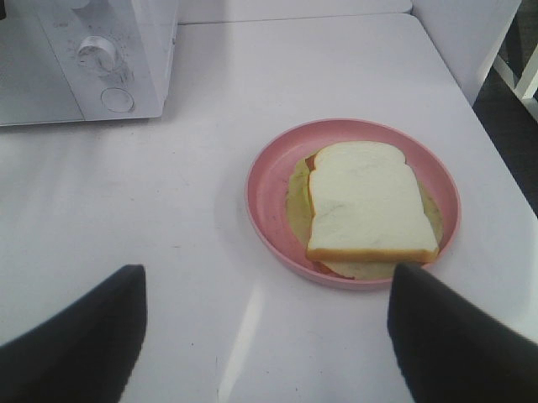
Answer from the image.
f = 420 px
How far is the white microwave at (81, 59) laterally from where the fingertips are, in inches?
Just about 7.2 inches left.
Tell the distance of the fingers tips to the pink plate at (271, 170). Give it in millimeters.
344 millimeters, roughly.
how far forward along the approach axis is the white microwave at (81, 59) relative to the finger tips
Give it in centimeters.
34.6 centimeters from the fingertips.
